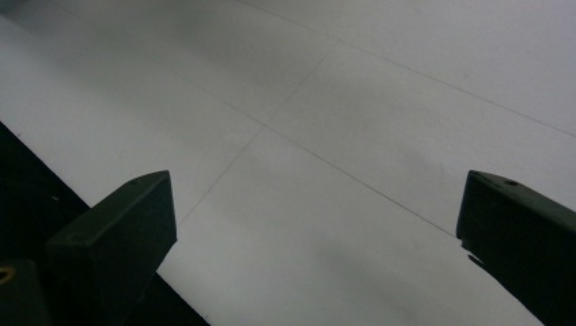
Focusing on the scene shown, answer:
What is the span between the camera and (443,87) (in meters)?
0.20

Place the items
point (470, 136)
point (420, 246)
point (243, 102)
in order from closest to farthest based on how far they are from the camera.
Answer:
point (420, 246) < point (470, 136) < point (243, 102)

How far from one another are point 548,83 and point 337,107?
5.41 inches

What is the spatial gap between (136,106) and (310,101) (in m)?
0.13

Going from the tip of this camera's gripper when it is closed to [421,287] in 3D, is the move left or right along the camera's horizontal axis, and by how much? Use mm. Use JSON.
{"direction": "right", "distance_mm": 59}

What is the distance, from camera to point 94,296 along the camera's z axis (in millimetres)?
62

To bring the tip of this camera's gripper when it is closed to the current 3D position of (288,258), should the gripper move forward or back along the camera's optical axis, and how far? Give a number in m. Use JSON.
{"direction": "forward", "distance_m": 0.048}

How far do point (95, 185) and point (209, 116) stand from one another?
88 mm

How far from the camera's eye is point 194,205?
0.18m

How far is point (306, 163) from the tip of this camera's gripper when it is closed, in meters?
0.07

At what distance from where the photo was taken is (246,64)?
22.6 cm

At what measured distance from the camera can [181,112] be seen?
0.21 m

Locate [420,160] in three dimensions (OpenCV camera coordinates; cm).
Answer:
(8.0, -0.2, 17.7)

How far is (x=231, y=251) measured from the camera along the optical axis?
0.17 m

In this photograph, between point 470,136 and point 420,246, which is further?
point 470,136

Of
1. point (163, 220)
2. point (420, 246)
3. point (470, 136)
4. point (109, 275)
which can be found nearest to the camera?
point (109, 275)

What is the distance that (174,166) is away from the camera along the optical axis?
193 millimetres

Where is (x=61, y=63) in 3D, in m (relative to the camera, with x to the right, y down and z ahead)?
(-0.192, -0.086, 0.250)

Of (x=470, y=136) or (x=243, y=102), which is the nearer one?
(x=470, y=136)

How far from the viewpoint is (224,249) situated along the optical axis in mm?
166

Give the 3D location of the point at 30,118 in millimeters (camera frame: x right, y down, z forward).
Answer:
(-197, -35, 225)

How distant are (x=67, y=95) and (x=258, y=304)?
0.22 m

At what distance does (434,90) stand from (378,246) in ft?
0.38

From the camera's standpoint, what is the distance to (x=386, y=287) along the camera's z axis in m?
0.15

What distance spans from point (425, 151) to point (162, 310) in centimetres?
17.4

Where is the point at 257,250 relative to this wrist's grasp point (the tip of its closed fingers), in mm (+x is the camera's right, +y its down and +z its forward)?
(-25, 40, 51)

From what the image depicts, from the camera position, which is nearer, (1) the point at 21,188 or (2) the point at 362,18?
(1) the point at 21,188
